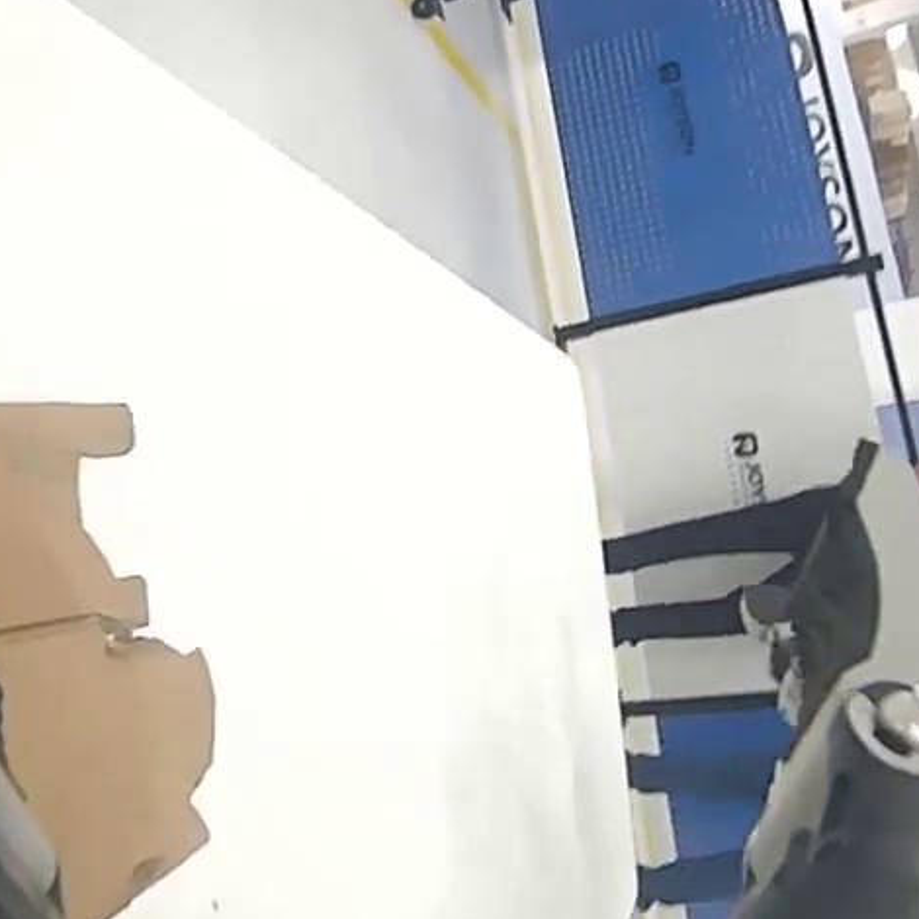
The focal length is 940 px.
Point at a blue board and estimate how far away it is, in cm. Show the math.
Position in the image: (693, 171)
Edge pixels: (560, 141), (796, 87)
Size in the image = √((796 - 560)² + (141 - 87)²) = 242 px
Physical size ≈ 91.7 cm
Depth = focal length · physical size / size in the image = 940 · 91.7 / 242 = 356.2 cm
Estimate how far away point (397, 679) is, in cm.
52.3
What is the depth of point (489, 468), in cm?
73.6
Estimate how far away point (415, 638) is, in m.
0.56
